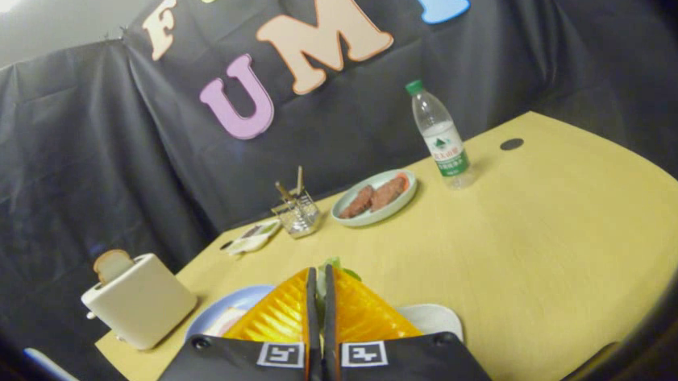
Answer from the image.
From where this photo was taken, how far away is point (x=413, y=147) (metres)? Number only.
0.777
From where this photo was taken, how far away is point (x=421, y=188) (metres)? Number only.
0.554
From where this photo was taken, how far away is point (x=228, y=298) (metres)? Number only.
0.414
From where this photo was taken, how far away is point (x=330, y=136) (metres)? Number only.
0.835
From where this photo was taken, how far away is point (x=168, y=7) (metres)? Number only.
0.731
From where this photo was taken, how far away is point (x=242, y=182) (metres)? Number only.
1.015
